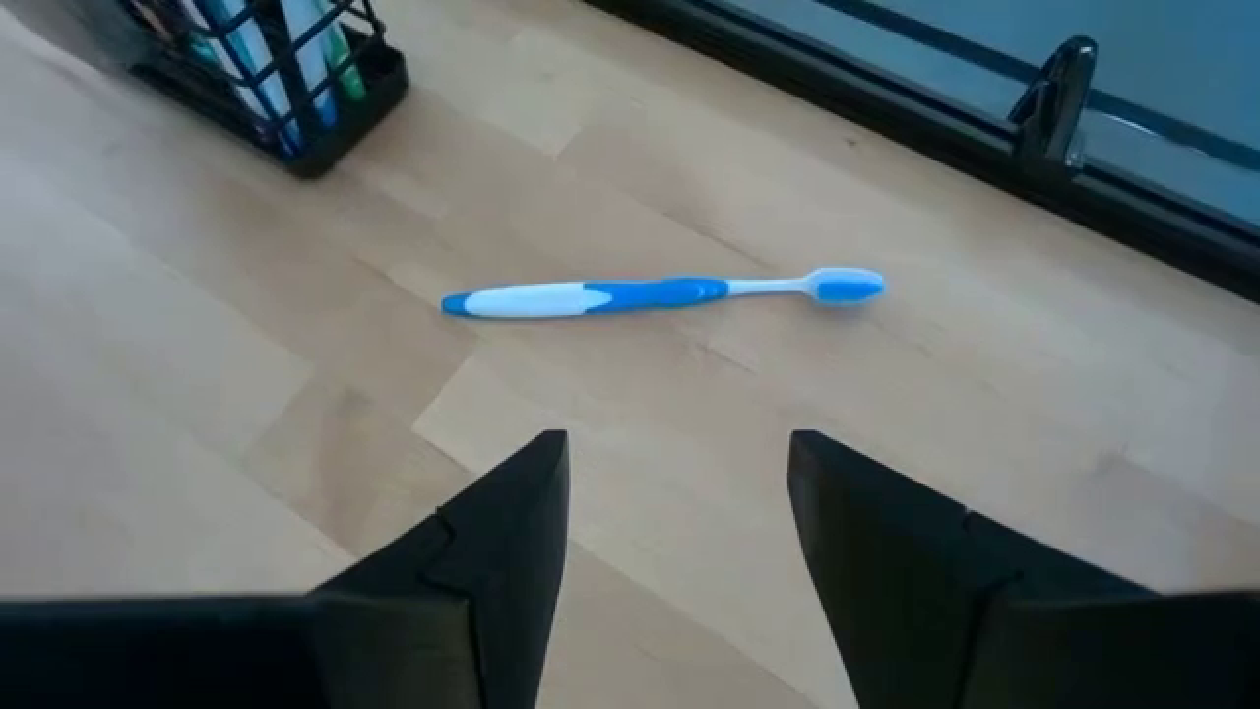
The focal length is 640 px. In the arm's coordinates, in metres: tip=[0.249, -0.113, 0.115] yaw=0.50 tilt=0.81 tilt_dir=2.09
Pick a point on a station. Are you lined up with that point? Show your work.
Station: pixel (274, 79)
Spot straight below the gripper: (663, 560)
Gap right in the image ≈ -0.159 m
Gap up in the image ≈ 0.183 m
Image right, in the arm's axes = (cos(yaw), sin(yaw)) = (cos(0.50), sin(0.50)) = (0.878, 0.479)
Image up, in the arm's axes = (-sin(yaw), cos(yaw)) = (-0.479, 0.878)
Move = gap right × image right + gap up × image up = -0.159 × (0.878, 0.479) + 0.183 × (-0.479, 0.878) = (-0.227, 0.085) m
New position = tip + move = (0.249, -0.113) + (-0.227, 0.085) = (0.022, -0.028) m
Length of the move = √((-0.227)² + 0.085²) = 0.242 m
Lined up (within 0.02 m)? 0.242 ≥ 0.02, so no
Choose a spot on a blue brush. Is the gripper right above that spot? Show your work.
Blue brush: pixel (660, 296)
Spot straight below the gripper: (663, 560)
Gap right in the image ≈ 0.001 m
Gap up in the image ≈ 0.103 m
Image right, in the arm's axes = (cos(yaw), sin(yaw)) = (cos(0.50), sin(0.50)) = (0.878, 0.479)
Image up, in the arm's axes = (-sin(yaw), cos(yaw)) = (-0.479, 0.878)
Move = gap right × image right + gap up × image up = 0.001 × (0.878, 0.479) + 0.103 × (-0.479, 0.878) = (-0.048, 0.091) m
New position = tip + move = (0.249, -0.113) + (-0.048, 0.091) = (0.201, -0.022) m
Length of the move = √((-0.048)² + 0.091²) = 0.103 m
Lined up (within 0.02 m)? 0.103 ≥ 0.02, so no
